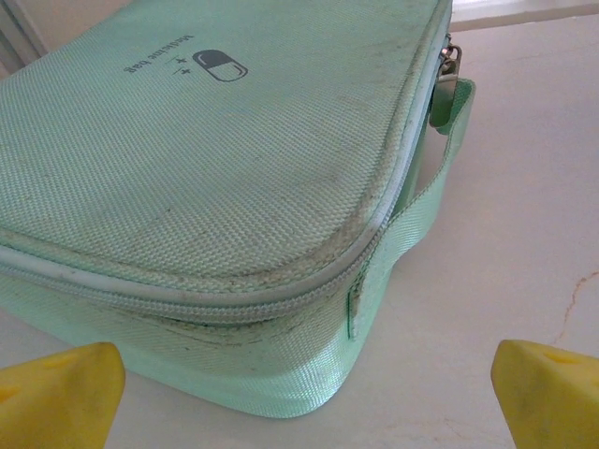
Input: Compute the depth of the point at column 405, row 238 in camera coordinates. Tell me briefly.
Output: Depth: 146 mm.
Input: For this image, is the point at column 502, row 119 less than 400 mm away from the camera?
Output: Yes.
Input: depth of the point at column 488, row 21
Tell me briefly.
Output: It's 376 mm away.
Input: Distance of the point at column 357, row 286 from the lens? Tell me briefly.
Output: Depth: 118 mm.
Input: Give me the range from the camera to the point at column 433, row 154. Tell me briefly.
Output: The camera is 247 mm from the point at column 433, row 154.
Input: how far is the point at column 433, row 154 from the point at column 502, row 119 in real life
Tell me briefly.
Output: 66 mm or so.
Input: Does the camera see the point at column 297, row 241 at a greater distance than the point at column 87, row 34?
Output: No.
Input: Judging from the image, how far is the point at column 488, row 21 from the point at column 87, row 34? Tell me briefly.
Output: Estimated: 371 mm.
